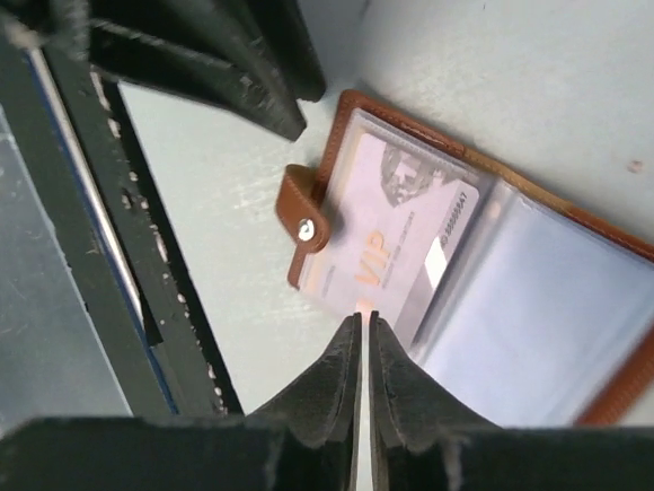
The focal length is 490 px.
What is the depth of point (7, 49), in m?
0.319
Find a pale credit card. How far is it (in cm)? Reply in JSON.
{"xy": [403, 200], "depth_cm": 19.5}
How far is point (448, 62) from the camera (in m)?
0.179
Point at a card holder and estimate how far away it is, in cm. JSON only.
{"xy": [307, 219], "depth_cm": 21.4}
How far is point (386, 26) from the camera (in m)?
0.187
